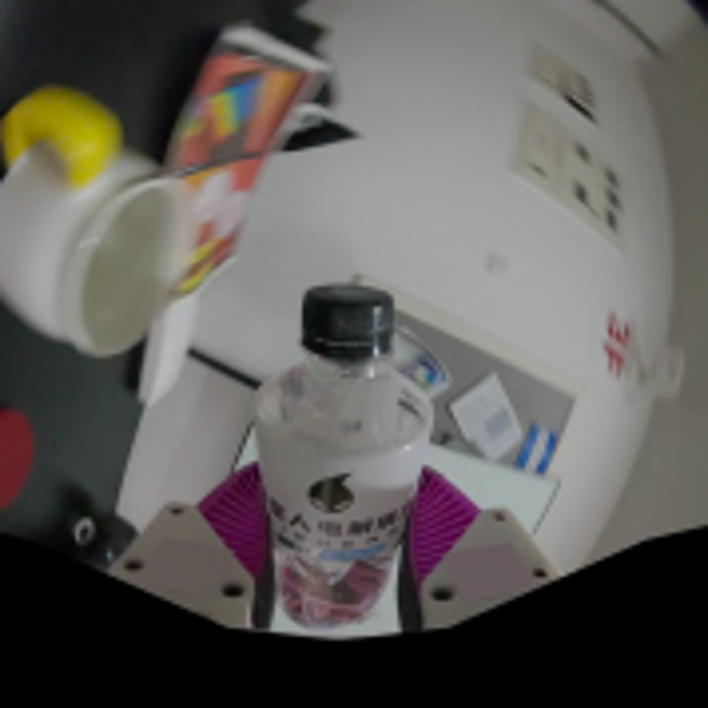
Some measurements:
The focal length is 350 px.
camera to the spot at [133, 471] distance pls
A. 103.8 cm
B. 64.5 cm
A
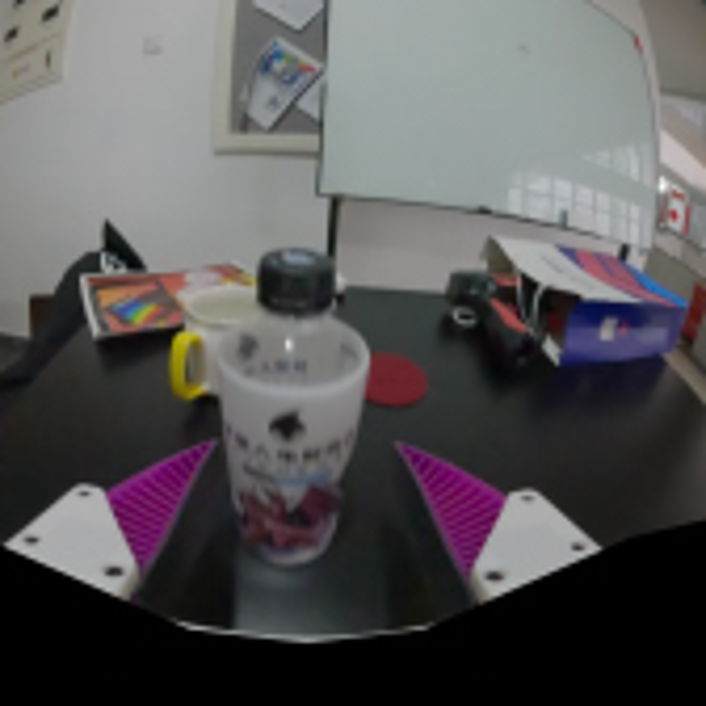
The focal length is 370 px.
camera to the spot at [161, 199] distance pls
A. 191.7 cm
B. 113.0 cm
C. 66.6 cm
B
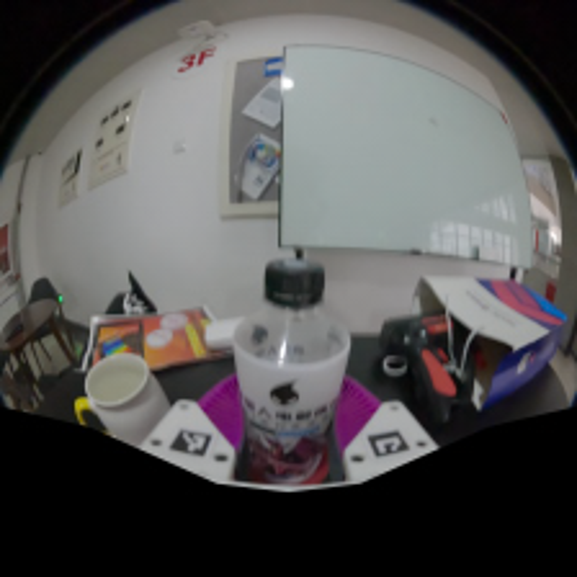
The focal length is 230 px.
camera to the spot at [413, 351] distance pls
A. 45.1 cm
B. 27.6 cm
B
